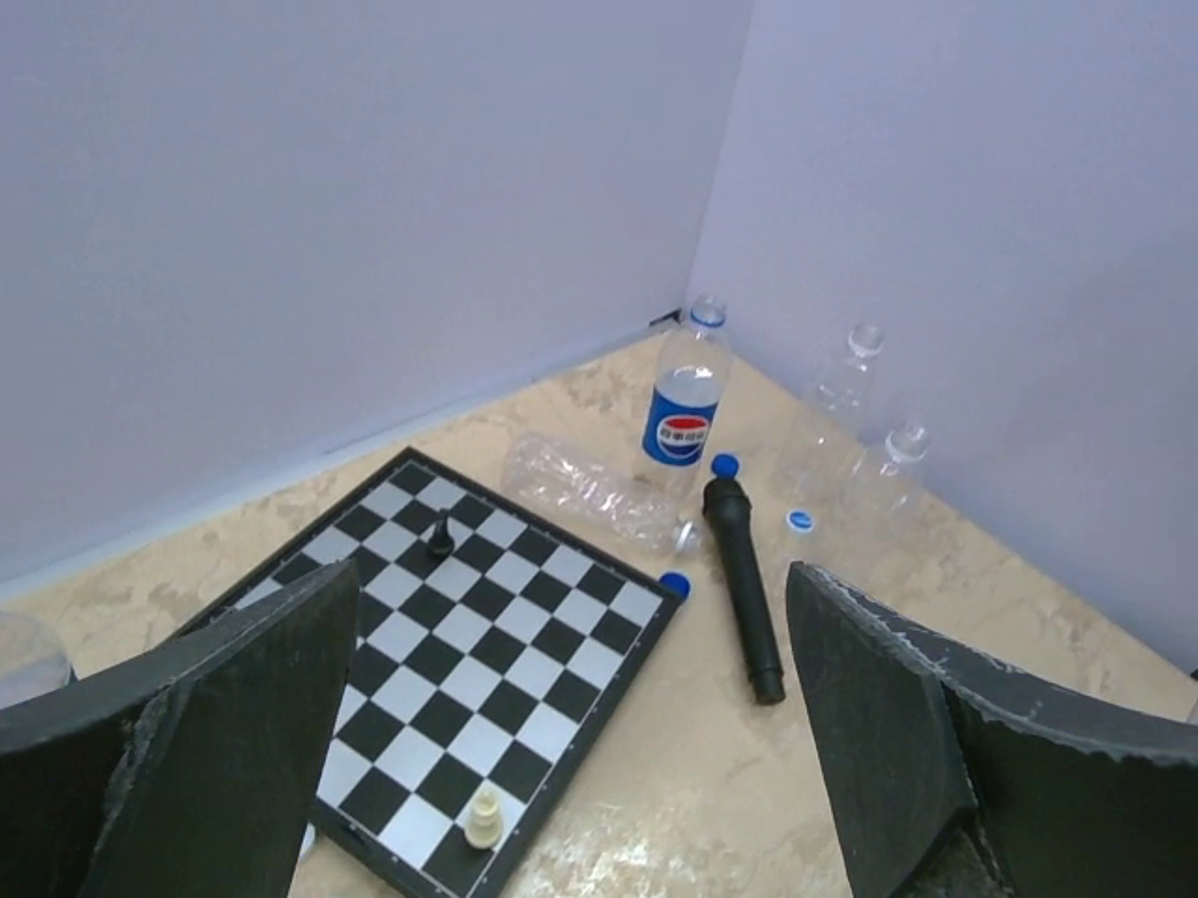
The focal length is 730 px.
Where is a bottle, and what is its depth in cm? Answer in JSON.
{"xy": [551, 472], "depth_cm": 72.3}
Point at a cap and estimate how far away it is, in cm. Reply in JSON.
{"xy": [676, 580], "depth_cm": 67.5}
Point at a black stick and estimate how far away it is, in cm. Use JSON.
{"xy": [725, 504], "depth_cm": 71.6}
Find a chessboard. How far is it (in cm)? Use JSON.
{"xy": [506, 646], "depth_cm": 59.3}
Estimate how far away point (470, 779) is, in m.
0.512
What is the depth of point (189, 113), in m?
0.499
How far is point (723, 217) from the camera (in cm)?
95.3
